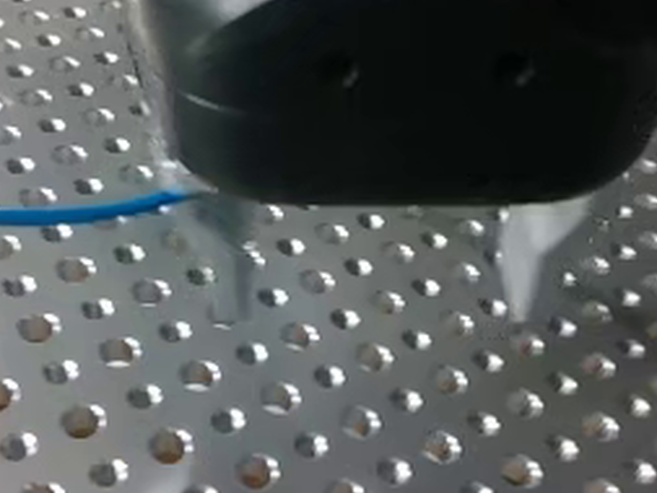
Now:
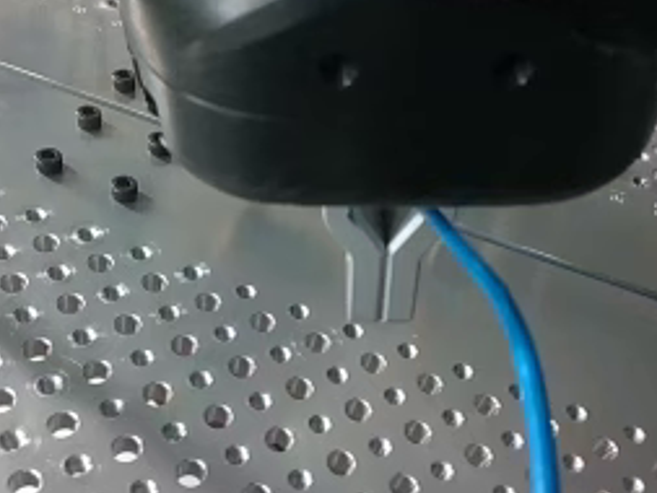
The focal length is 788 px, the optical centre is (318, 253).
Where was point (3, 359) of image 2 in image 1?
out of view
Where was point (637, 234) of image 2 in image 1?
out of view
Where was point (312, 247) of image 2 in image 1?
out of view
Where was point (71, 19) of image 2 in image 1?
out of view
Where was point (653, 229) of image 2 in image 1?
out of view
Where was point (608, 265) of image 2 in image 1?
out of view
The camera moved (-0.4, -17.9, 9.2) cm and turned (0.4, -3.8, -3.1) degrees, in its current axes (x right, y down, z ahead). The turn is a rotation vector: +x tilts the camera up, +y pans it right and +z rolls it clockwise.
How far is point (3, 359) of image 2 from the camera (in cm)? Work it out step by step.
In image 1: out of view, so can't triangulate
Depth by eye ~ 24.1 cm
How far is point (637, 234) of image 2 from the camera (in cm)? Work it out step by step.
In image 1: out of view, so can't triangulate
Depth by eye ~ 33.7 cm
